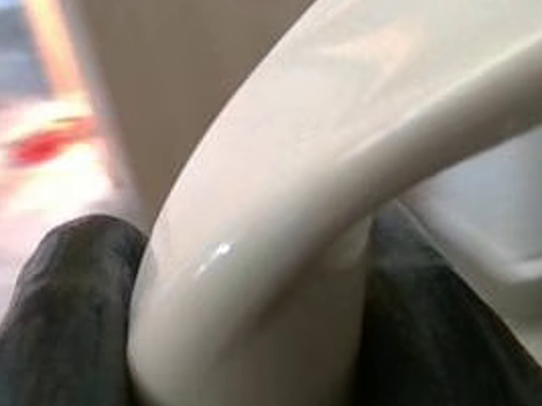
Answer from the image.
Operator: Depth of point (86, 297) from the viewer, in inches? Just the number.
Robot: 2.7
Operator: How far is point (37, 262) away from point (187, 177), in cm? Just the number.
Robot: 2.3
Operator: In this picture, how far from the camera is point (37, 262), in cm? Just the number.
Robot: 7.9
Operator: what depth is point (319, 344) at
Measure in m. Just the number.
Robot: 0.062
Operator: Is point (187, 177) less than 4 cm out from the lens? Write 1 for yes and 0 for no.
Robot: 0
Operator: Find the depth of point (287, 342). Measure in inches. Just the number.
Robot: 2.4
